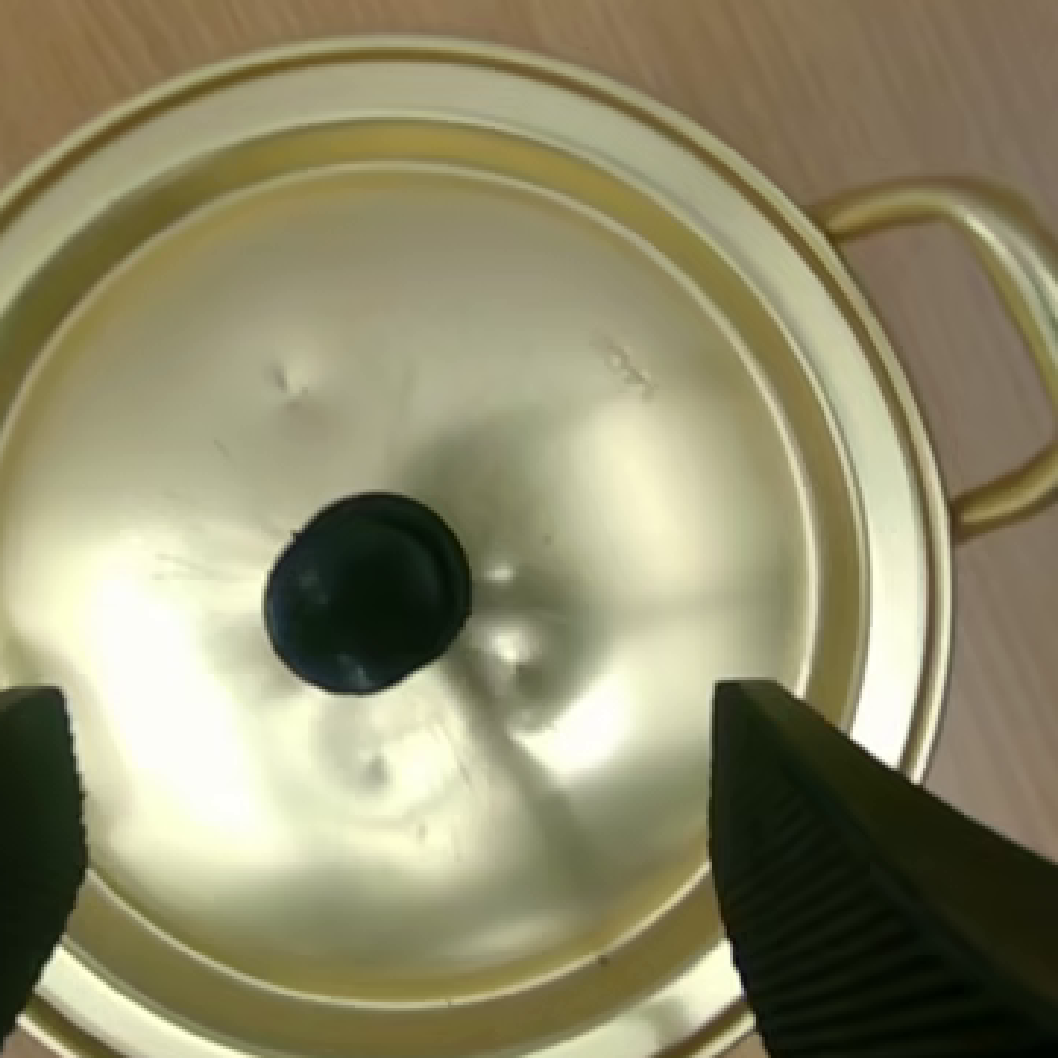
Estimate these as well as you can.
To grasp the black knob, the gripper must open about 1.2 inches.
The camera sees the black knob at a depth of 5.9 inches.
